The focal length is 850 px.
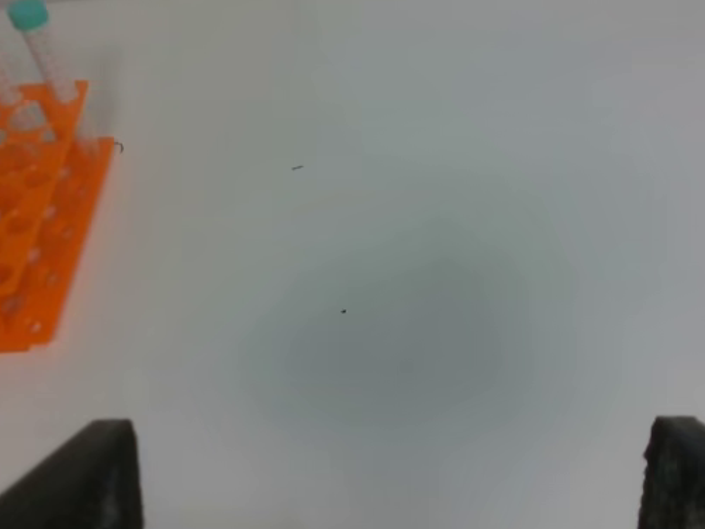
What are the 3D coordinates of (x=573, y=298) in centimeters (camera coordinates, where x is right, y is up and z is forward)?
(11.8, -1.8, 45.5)

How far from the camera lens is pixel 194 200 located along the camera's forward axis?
0.534 m

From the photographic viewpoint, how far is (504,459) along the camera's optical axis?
1.307 ft

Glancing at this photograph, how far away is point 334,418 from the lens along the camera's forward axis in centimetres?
42.2

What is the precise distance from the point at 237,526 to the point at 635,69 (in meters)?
0.396

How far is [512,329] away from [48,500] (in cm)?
36.0

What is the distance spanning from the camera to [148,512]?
0.399m

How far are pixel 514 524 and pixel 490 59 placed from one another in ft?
1.118

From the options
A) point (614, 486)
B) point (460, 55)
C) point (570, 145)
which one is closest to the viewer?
point (614, 486)

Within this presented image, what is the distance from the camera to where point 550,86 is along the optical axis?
0.575 meters

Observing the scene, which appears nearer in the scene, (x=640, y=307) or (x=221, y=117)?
(x=640, y=307)

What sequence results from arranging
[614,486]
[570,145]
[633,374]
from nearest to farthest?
[614,486]
[633,374]
[570,145]

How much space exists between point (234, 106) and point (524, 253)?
0.235 meters

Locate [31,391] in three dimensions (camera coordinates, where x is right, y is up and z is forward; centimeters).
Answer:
(-16.6, -6.6, 45.1)

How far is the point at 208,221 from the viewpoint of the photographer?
52.0 centimetres

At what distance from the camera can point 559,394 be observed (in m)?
0.418

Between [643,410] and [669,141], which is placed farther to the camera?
[669,141]

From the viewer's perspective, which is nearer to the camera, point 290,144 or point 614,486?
point 614,486

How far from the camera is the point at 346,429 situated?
41.7cm

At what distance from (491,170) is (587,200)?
0.061 metres

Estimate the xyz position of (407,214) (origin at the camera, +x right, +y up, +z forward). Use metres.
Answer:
(0.033, 0.030, 0.509)

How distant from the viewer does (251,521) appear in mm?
392

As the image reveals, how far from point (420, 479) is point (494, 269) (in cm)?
13.3
